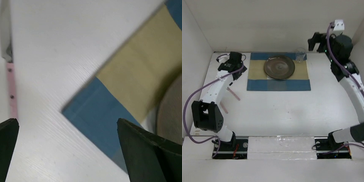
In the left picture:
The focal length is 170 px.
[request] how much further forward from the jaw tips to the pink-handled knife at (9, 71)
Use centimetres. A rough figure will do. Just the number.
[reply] 14
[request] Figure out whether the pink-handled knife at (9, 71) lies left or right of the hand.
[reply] left
